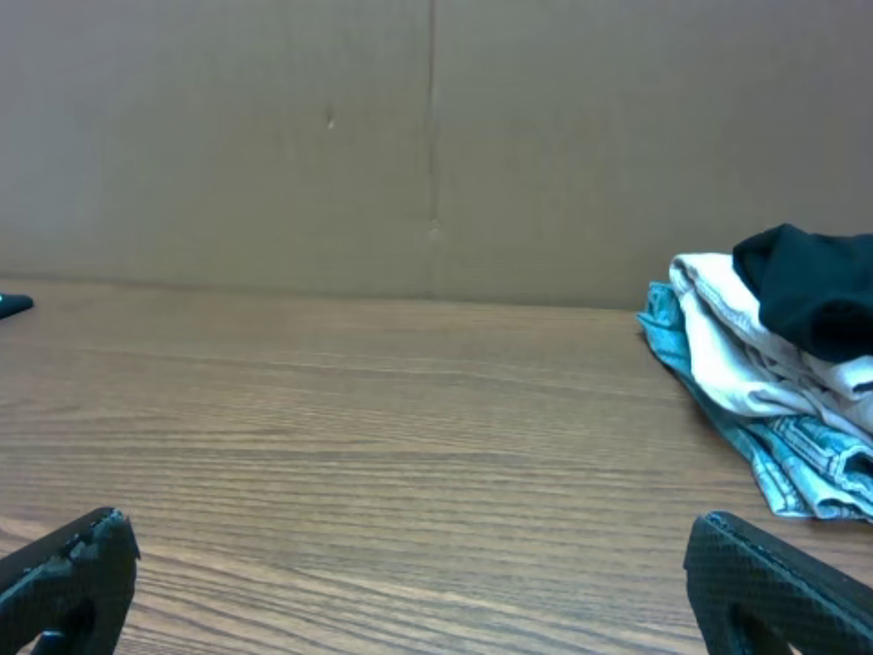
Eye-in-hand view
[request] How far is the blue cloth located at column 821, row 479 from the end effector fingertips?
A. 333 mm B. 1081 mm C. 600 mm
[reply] A
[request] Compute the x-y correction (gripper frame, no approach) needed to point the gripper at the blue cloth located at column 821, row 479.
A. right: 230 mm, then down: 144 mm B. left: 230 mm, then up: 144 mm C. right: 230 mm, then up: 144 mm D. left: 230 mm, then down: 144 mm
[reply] A
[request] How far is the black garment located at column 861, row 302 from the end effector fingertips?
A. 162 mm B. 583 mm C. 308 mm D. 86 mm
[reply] C
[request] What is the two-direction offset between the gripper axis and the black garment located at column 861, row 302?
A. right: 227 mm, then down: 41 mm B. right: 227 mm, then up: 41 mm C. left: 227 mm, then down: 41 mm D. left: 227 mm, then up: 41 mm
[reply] A
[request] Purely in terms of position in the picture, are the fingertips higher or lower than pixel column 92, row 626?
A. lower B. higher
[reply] B
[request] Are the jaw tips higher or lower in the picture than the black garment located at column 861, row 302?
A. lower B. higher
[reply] A
